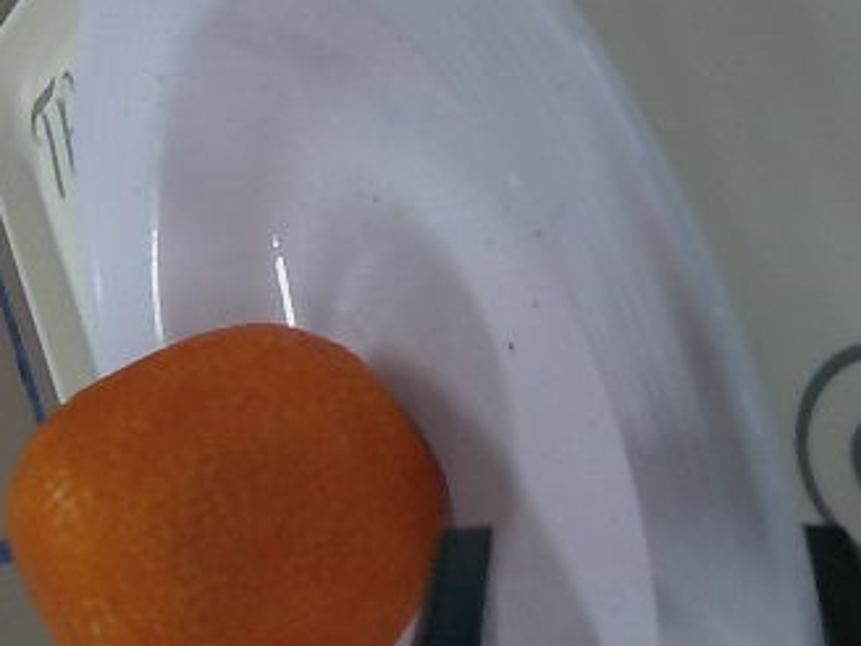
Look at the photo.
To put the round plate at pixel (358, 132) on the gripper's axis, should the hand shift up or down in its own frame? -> up
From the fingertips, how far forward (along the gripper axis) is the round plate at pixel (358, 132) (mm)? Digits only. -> 55
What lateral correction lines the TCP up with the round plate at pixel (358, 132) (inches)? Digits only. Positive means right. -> -1.7
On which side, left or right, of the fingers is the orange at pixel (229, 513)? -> left
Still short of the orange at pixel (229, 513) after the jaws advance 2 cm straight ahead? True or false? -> true
